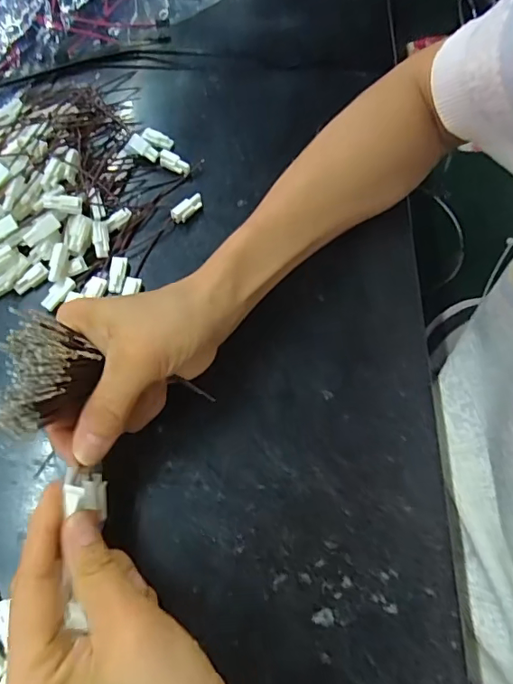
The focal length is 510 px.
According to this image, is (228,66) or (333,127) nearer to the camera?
(333,127)

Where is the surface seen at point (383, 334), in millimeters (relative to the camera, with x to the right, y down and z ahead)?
(76, -7, 338)

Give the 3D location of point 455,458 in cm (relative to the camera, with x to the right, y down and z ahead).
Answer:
(13.1, 7.7, 38.0)

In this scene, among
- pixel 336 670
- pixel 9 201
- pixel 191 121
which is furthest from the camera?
pixel 191 121

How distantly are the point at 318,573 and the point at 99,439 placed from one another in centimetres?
13.5

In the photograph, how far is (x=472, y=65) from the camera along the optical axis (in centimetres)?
29.0

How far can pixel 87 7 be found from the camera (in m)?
0.406

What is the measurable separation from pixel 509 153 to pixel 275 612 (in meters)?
0.293

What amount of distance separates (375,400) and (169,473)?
0.129m

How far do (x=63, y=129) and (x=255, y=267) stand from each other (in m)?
0.196

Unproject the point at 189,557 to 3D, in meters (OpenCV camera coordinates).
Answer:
(-0.039, 0.113, 0.279)

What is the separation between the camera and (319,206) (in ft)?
1.027

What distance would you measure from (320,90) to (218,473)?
31.9 centimetres

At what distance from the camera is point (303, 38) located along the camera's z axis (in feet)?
1.461

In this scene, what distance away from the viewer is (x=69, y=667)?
0.188 m

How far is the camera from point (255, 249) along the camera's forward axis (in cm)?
29.6

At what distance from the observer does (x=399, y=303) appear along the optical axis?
35.0 cm

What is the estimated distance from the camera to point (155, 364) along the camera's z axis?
24.3 cm

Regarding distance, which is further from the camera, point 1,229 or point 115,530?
point 1,229

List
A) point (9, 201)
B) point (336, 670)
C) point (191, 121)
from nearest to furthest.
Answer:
point (336, 670) → point (9, 201) → point (191, 121)

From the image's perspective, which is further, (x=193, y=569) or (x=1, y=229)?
(x=1, y=229)

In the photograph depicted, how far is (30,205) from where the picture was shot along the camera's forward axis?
1.046 feet

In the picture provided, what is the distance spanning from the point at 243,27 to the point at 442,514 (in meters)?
0.420
